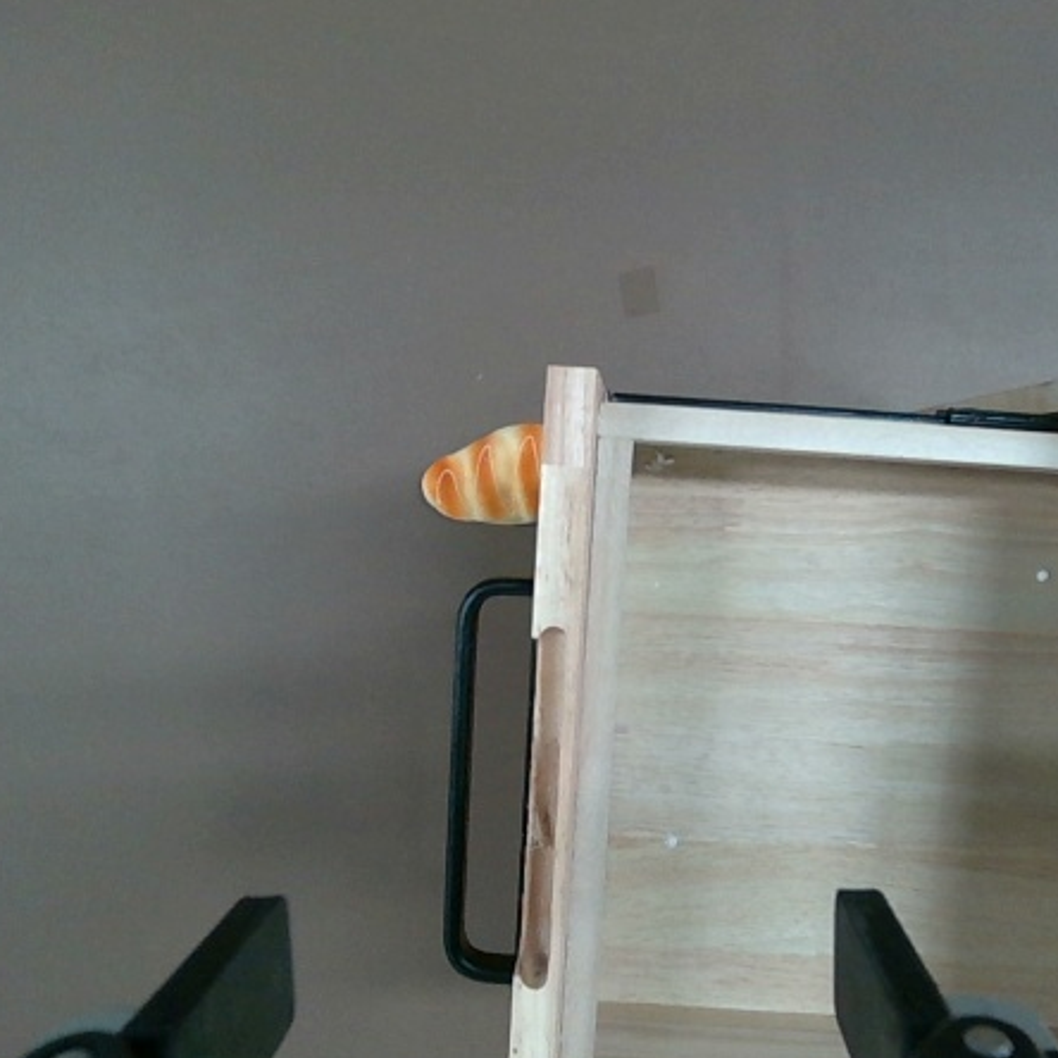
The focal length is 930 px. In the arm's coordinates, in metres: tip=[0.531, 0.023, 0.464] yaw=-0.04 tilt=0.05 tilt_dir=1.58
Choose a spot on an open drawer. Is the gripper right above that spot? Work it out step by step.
Open drawer: at (856, 770)
Where the gripper would land: (588, 666)
Offset right in the picture ≈ 0.119 m
Offset up in the picture ≈ -0.071 m
Picture right, in the arm's axes = (cos(yaw), sin(yaw)) = (cos(-0.04), sin(-0.04)) = (0.999, -0.040)
Picture up, in the arm's axes = (-sin(yaw), cos(yaw)) = (0.040, 0.999)
Move = offset right · picture right + offset up · picture up = 0.119 · (0.999, -0.040) + (-0.071) · (0.040, 0.999) = (0.116, -0.076) m
Goal = tip + move = (0.531, 0.023) + (0.116, -0.076) = (0.647, -0.053) m
Length of the move = √(0.116² + (-0.076)²) = 0.139 m
Lined up (within 0.02 m)? 0.139 ≥ 0.02, so no
